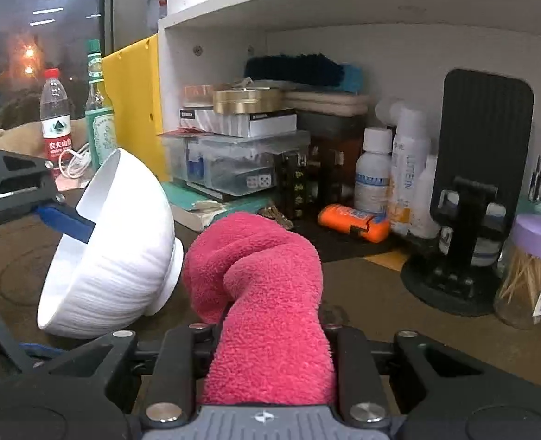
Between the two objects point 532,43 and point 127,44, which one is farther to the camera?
point 127,44

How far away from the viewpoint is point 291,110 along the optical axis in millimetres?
372

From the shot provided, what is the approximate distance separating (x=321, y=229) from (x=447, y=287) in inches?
5.16

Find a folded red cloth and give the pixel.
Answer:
[259, 284]

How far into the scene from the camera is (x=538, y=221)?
184mm

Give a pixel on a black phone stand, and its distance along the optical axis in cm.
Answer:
(477, 186), 20.9 cm

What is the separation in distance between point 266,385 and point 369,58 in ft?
1.345

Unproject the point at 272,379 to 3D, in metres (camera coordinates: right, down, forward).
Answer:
(0.001, 0.035, 0.071)

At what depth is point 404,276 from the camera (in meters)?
0.262

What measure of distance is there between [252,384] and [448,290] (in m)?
0.213

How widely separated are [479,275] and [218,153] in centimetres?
27.3

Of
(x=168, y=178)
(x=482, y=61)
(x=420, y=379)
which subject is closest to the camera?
(x=420, y=379)

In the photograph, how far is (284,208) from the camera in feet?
1.151

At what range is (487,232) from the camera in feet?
0.694

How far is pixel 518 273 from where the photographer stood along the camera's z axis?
19.1cm

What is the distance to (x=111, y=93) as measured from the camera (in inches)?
19.95

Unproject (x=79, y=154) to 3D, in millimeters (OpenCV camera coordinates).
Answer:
(-331, -117, 531)

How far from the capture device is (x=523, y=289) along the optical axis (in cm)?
18.8

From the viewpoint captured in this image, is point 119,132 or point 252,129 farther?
point 119,132
